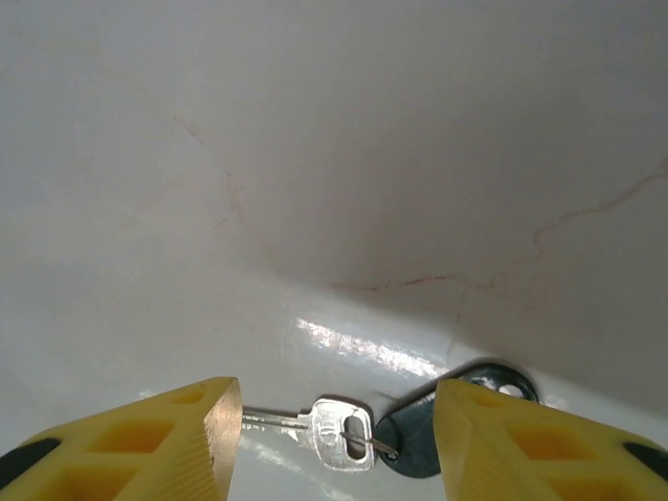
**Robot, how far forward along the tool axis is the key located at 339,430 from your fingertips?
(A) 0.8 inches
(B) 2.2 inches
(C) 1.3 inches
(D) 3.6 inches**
A

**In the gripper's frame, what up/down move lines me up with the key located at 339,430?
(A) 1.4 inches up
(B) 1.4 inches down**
B

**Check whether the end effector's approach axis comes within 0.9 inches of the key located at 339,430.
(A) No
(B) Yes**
A

